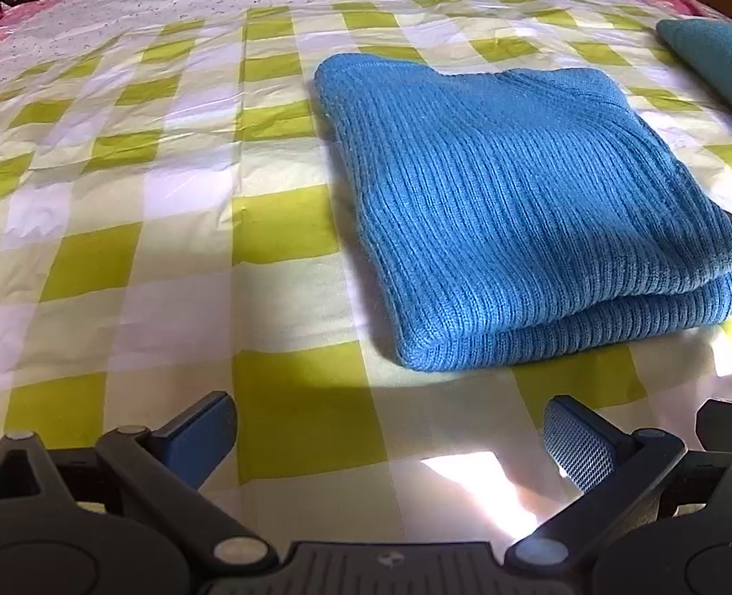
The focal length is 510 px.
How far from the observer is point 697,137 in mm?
319

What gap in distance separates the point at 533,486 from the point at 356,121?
195 mm

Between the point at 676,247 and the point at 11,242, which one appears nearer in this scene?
the point at 676,247

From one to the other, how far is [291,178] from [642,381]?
0.212m

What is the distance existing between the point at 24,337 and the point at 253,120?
0.214 meters

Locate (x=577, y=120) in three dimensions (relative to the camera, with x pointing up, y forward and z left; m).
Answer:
(0.094, 0.246, -0.112)

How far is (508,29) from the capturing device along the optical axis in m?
0.459

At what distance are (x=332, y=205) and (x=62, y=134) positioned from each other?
257 millimetres

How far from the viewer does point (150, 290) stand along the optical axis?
9.22 inches

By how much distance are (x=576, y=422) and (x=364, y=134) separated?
17.8 centimetres

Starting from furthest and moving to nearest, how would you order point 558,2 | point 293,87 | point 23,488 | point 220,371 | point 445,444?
point 558,2
point 293,87
point 220,371
point 445,444
point 23,488

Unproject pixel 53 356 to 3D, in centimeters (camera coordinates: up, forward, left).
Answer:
(-2.8, 20.6, 14.6)

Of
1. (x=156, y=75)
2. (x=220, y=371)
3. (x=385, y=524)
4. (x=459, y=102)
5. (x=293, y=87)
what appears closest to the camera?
(x=385, y=524)

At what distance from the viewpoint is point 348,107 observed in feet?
0.888

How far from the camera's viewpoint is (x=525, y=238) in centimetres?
19.6

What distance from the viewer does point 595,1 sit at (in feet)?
2.135

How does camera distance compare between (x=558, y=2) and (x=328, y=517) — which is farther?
(x=558, y=2)

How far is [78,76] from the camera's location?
0.448 metres

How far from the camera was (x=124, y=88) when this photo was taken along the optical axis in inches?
16.06

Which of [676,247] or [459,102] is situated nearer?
[676,247]

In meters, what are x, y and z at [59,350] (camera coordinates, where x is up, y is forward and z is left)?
(-0.026, 0.208, 0.143)

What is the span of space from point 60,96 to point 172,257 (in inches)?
12.15

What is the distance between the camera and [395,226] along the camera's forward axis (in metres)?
0.206
